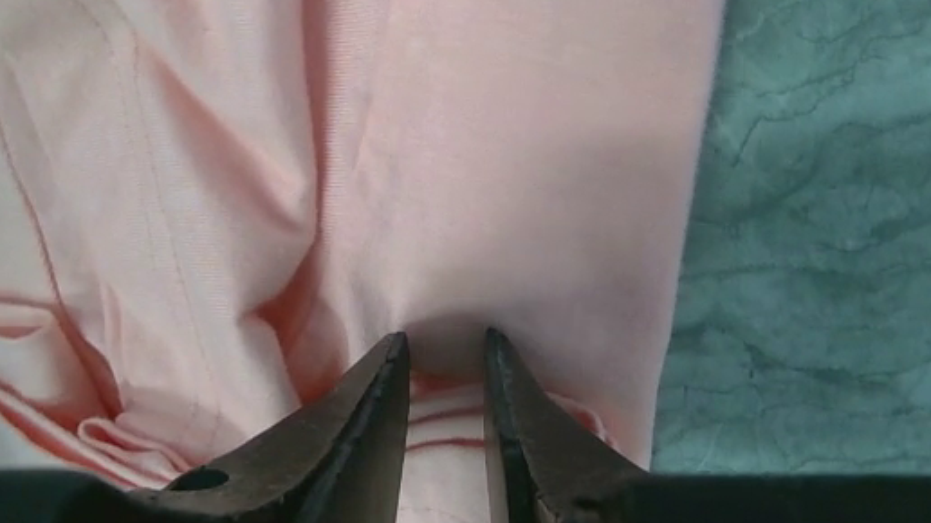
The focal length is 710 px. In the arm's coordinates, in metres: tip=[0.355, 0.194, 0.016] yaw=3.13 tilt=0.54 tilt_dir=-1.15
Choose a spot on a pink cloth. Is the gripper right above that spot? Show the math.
Pink cloth: pixel (244, 107)
Where the gripper would land: (444, 353)
Offset right in the picture ≈ -0.037 m
Offset up in the picture ≈ 0.051 m
Picture right, in the arm's axes = (cos(yaw), sin(yaw)) = (cos(3.13), sin(3.13)) = (-1.000, 0.012)
Picture up, in the arm's axes = (-sin(yaw), cos(yaw)) = (-0.012, -1.000)
Move = offset right × picture right + offset up × picture up = -0.037 × (-1.000, 0.012) + 0.051 × (-0.012, -1.000) = (0.036, -0.051) m
Target = tip + move = (0.355, 0.194) + (0.036, -0.051) = (0.391, 0.143) m
Distance to move = √(0.036² + (-0.051)²) = 0.062 m
Lined up (within 0.02 m)? 0.062 ≥ 0.02, so no
